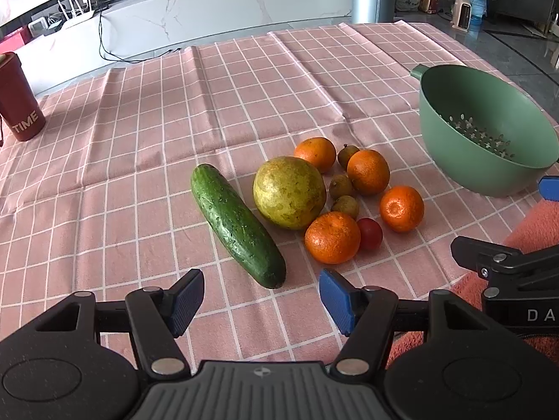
<question>Compared with the empty green colander, which side edge of the frame is the red tumbler marked TIME farther from, left or right?</question>
<answer>right</answer>
<question>If the cucumber were pulled directly toward the red tumbler marked TIME, would it move to the left or right in the image?</question>
<answer>left</answer>
<question>If the cucumber got shoved toward the empty green colander, would it move to the right from the camera's view?</question>
<answer>yes</answer>
<question>Considering only the red tomato at (x=370, y=234) and the red tumbler marked TIME, is the red tomato at (x=370, y=234) in the foreground or the background?</question>
<answer>the foreground</answer>
<question>Does reaching the large yellow-green fruit at (x=288, y=193) with the camera take a longer move than reaching the red tumbler marked TIME?</question>
<answer>no</answer>
